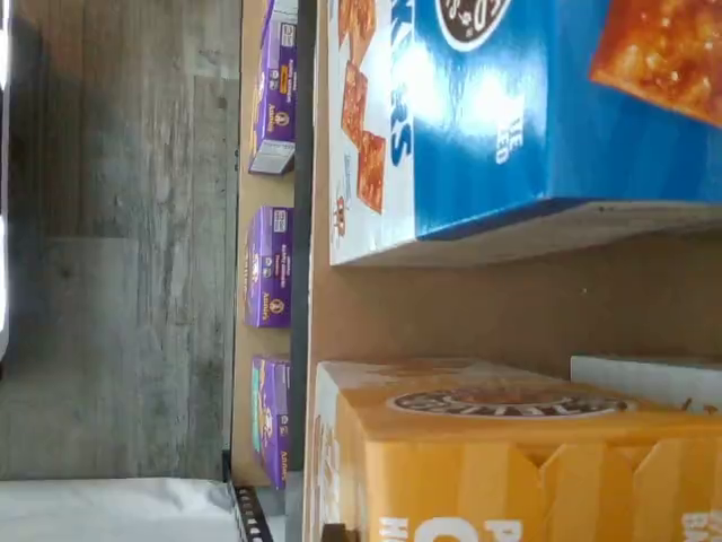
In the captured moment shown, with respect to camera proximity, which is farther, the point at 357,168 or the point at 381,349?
the point at 381,349

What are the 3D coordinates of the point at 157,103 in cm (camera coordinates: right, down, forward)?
(-31.6, -26.6, 101.5)

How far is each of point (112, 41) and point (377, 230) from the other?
36.14 inches

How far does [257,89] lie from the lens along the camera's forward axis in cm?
85.3

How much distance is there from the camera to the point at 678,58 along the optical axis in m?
0.124

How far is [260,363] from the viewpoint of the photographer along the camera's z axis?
0.870m

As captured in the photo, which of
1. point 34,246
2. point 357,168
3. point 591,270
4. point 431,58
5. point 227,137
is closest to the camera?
point 431,58

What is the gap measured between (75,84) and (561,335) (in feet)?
2.892

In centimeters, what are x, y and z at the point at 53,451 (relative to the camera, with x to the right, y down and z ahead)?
(-44.2, 23.3, 95.5)

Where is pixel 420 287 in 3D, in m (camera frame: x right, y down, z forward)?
(0.025, 0.002, 0.335)

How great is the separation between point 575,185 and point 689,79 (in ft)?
0.094

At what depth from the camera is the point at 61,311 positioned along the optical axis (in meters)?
0.967

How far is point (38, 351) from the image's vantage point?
957 millimetres

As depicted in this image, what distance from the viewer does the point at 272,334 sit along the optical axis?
0.963m

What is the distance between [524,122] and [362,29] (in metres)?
0.144

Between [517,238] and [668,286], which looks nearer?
[517,238]

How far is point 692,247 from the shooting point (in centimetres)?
37.5

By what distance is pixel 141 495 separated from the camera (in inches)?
36.45

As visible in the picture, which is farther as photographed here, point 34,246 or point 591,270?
point 34,246

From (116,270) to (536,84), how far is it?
0.946 metres

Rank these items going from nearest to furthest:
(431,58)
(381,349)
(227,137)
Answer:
(431,58)
(381,349)
(227,137)

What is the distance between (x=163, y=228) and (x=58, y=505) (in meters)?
0.401

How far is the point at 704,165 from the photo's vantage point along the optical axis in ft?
0.410
